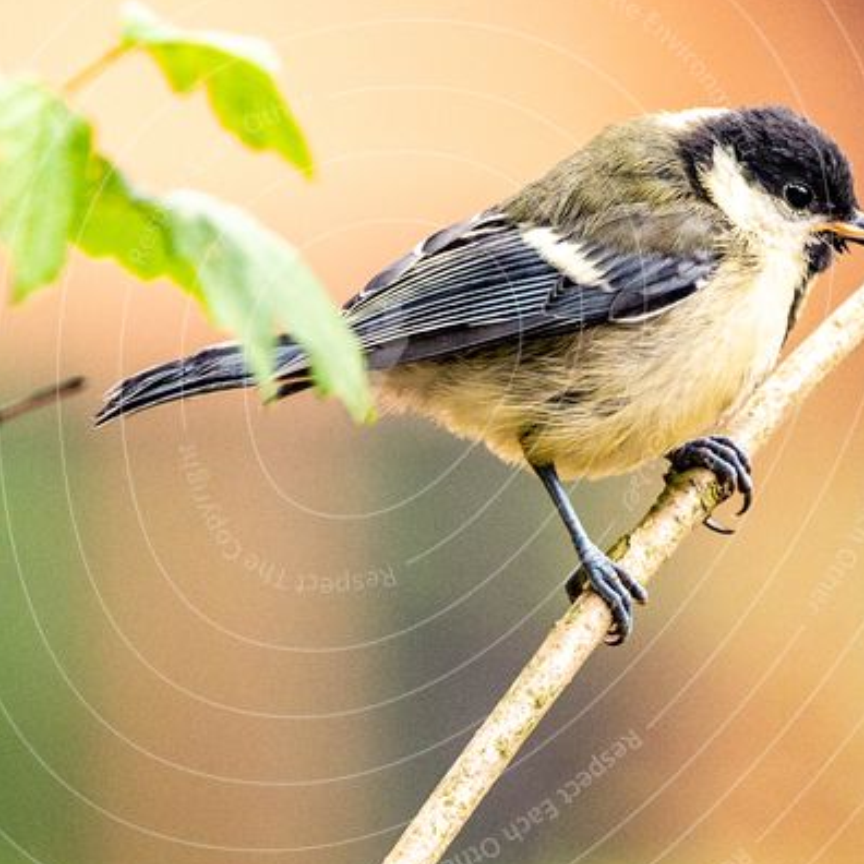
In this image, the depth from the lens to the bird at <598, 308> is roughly 38.1 centimetres.
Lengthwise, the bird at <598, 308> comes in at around 12.0 centimetres.
